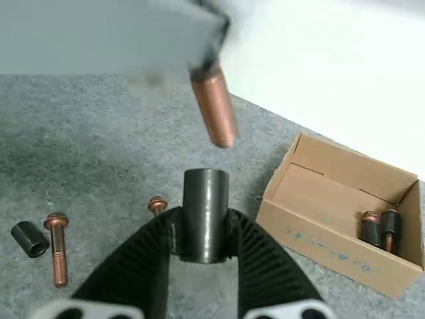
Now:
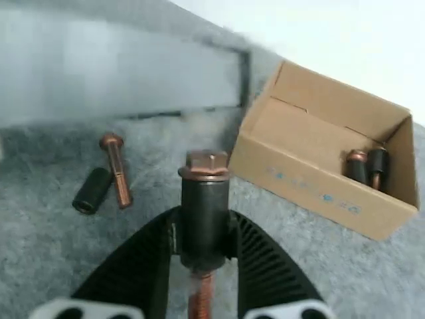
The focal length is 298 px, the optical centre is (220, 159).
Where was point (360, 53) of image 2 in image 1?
[371, 123]
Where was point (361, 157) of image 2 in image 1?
[374, 219]
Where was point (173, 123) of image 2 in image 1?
hidden
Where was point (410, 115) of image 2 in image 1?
[417, 180]
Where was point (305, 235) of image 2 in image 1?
[323, 291]
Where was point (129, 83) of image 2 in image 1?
[170, 153]
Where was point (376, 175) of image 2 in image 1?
[389, 235]
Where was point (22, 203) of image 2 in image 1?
[88, 255]
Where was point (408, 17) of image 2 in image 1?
[411, 94]
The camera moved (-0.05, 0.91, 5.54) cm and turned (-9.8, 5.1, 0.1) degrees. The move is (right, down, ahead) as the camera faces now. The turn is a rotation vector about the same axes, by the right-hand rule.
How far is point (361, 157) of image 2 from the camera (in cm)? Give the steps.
In image 1: (374, 219)
Lens distortion: small
Without the rotation = (374, 219) rotated by (9.8, -5.1, -0.1) degrees = (339, 166)
Shift in x = 339 − 361 = -22 px
Pixels from centre = 339 − 220 = 119 px
Depth = (focal length × move right − pixels from centre × move ahead) / shift = (298 × (-0.05) − 119 × 5.54) / (-22) = (-14.9 − 659.26) / (-22) = -674.16 / (-22) = 30.6 cm
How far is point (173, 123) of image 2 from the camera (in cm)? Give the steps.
In image 1: hidden, so can't triangulate
Depth ≈ 31.4 cm
